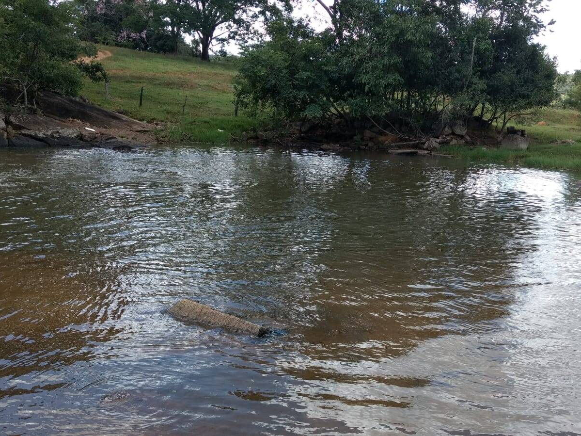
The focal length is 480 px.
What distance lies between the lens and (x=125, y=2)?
58.7m

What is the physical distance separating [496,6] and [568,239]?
24.4 meters

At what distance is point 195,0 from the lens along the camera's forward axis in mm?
56797

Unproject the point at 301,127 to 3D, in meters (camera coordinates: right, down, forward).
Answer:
(0.77, -6.26, 33.34)

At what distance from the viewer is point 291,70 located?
95.3 ft

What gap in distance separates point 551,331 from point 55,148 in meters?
23.6

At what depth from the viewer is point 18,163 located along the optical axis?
1817cm

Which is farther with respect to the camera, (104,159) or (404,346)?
(104,159)

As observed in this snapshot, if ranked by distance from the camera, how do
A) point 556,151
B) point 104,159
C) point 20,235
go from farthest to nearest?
point 556,151
point 104,159
point 20,235

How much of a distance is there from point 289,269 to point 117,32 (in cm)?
6042

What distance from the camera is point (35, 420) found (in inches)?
156

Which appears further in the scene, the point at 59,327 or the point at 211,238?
the point at 211,238

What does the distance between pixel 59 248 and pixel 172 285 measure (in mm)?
2781

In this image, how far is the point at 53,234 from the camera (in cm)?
934

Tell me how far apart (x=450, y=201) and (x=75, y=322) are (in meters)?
11.7

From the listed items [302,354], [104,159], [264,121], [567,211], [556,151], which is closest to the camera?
[302,354]

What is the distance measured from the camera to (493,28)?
29.3 meters

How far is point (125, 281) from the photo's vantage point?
7048 millimetres

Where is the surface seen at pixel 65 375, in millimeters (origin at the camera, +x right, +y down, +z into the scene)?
(-2063, 1449, 4596)

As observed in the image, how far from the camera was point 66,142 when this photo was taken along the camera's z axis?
24741 millimetres

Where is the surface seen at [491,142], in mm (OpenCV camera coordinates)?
(13023, -4906, 30463)

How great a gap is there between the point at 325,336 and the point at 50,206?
8.70 metres

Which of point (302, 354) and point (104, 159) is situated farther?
point (104, 159)
